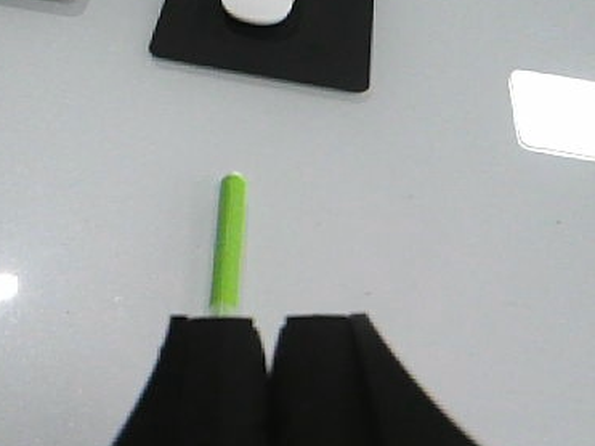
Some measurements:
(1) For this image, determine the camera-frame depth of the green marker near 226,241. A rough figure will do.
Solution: 46 cm.
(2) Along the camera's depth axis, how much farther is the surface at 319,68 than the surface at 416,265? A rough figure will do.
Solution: 9 cm.
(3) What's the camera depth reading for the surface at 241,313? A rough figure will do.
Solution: 45 cm.
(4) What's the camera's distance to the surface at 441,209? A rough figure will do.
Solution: 52 cm.
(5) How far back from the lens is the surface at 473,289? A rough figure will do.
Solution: 48 cm.
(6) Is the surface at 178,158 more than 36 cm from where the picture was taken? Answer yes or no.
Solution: Yes.
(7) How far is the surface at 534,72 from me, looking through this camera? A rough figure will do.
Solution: 62 cm.
